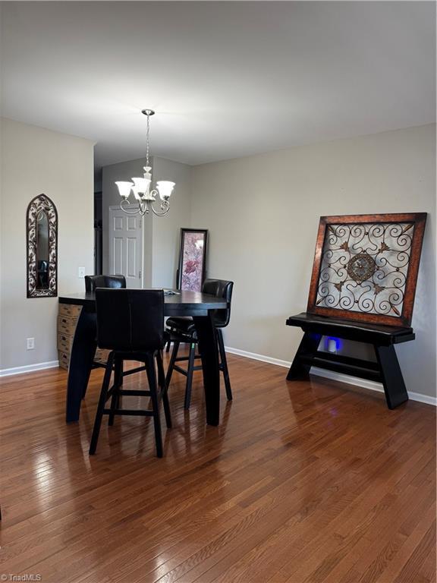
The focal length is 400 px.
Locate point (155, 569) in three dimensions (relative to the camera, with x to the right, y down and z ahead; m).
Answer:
(-0.26, 1.15, 1.64)

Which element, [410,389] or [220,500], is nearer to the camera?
[220,500]

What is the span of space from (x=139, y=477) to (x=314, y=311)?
2.71 m

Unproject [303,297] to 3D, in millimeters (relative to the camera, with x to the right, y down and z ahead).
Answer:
(1000, 67, 4672)

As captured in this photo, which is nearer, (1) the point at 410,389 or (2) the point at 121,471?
(2) the point at 121,471

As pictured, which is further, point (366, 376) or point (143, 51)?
point (366, 376)

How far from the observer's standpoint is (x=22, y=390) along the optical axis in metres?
3.69

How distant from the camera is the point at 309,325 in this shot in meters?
3.97

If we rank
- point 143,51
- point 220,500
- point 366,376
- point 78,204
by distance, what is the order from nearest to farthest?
1. point 220,500
2. point 143,51
3. point 366,376
4. point 78,204

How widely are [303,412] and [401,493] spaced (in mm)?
1188

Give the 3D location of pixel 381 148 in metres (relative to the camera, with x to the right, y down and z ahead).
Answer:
(1.66, -1.46, 4.02)

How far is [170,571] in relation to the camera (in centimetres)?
163

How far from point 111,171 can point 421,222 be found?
446 cm

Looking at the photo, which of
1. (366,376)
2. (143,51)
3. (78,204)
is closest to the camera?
(143,51)

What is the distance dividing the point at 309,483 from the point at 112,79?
10.1 feet

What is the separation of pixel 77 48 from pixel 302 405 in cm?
322

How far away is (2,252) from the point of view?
158 inches

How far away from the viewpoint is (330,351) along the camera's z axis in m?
4.41

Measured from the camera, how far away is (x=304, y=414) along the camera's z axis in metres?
3.36

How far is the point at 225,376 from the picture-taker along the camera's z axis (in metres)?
3.66

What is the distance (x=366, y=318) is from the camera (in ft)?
13.1

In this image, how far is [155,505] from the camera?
2.06 m

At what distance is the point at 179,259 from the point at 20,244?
7.23 ft
